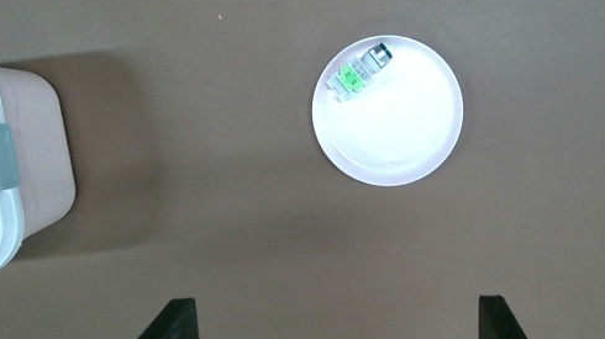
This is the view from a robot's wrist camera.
Along the tool axis, the plate at pixel [389, 136] sits beyond the tool tip by 44.3 cm.
The side of the gripper that the plate at pixel [389, 136] is on is the right.
